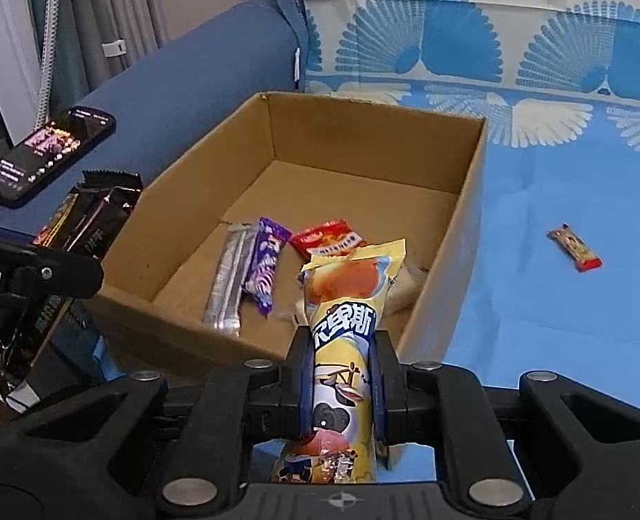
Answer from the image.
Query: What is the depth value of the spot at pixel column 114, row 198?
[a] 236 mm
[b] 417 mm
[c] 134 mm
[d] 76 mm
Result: [a]
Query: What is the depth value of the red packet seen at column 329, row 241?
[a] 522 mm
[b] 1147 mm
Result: [a]
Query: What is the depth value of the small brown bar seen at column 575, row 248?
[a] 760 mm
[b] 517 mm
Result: [b]
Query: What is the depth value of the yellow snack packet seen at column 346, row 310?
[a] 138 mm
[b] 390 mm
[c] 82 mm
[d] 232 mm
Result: [a]
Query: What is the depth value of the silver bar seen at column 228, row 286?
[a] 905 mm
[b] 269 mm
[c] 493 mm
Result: [c]
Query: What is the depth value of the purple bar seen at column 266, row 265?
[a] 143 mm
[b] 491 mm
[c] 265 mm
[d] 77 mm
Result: [b]
